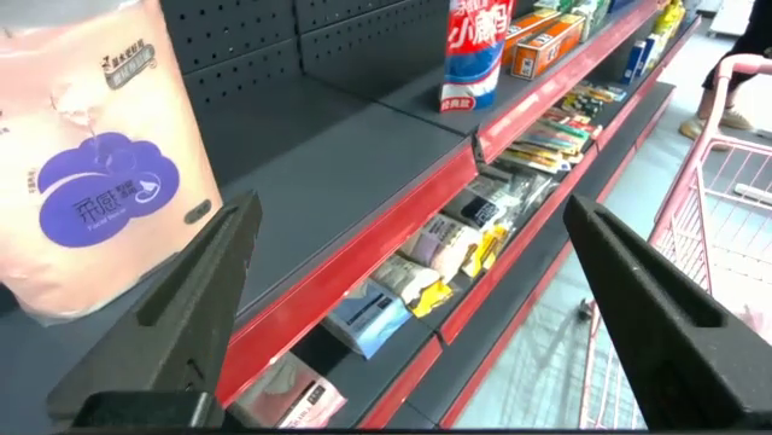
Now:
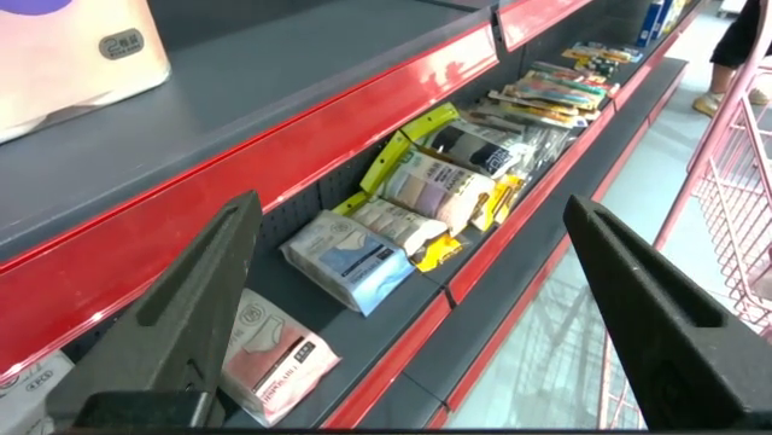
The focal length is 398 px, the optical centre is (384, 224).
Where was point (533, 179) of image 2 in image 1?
[517, 228]
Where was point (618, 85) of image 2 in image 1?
[600, 126]
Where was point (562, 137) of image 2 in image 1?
[546, 183]
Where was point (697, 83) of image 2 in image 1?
[686, 106]
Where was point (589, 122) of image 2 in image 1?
[572, 166]
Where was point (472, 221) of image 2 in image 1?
[462, 268]
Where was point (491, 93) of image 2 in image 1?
hidden
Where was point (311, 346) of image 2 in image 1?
[322, 389]
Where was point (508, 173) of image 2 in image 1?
[495, 223]
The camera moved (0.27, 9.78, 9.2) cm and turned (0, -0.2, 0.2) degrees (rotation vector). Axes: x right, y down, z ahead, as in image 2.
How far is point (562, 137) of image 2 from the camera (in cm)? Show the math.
Same point in image 1: (546, 183)
Lens distortion: small
Corrected for the turn = (546, 183) rotated by (0, 0.2, -0.2) degrees = (547, 182)
Disparity in y = 182 - 137 = 45 px
Pixels from centre = 182 - 224 = -42 px
Depth = (focal length · move down - pixels from centre · move ahead) / disparity = (398 · 9.78 - (-42) · 9.2) / 45 = (3892.44 - (-386.4)) / 45 = 4278.84 / 45 = 95.1 cm
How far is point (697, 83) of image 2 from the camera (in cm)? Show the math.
Same point in image 1: (686, 106)
Lens distortion: small
Corrected for the turn = (686, 106) rotated by (0, 0.2, -0.2) degrees = (688, 105)
Disparity in y = 105 - 83 = 22 px
Pixels from centre = 105 - 224 = -119 px
Depth = (focal length · move down - pixels from centre · move ahead) / disparity = (398 · 9.78 - (-119) · 9.2) / 22 = (3892.44 - (-1094.8)) / 22 = 4987.24 / 22 = 226.7 cm
